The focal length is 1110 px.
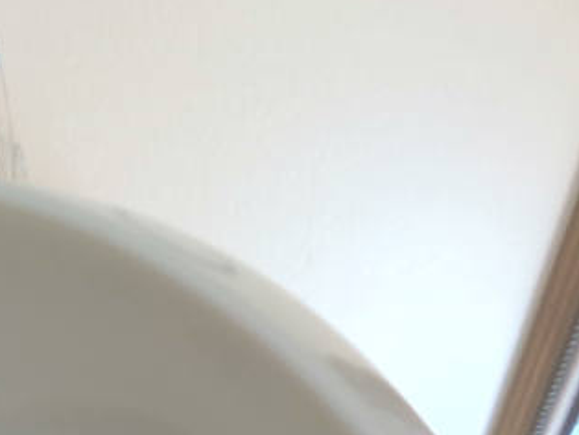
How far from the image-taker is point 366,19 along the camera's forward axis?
0.648 m

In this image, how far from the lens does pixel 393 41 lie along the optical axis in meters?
0.664

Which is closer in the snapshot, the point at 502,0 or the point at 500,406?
the point at 502,0

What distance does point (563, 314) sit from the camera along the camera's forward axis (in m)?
0.877

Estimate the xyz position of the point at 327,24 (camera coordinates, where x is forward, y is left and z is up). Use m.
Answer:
(0.645, -0.022, 0.111)

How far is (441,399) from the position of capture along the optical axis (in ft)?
3.018

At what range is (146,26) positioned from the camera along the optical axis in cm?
61.8

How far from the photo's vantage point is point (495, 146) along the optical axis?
0.739 meters

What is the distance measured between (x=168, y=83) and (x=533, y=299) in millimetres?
356

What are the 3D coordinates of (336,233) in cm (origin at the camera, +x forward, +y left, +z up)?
(75.7, -3.2, -1.1)

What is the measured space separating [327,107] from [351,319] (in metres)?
0.195

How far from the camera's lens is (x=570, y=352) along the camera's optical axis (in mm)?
912

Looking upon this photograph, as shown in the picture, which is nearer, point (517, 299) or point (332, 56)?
point (332, 56)

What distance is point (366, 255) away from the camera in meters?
0.777

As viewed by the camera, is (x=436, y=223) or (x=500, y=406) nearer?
(x=436, y=223)

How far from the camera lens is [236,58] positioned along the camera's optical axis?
647 mm

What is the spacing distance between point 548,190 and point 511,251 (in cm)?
5.7

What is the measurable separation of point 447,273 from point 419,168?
0.107 meters

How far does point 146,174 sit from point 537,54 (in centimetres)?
25.0

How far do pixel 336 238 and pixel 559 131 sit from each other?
0.161m

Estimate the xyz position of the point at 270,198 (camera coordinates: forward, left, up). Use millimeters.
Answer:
(725, 12, 13)
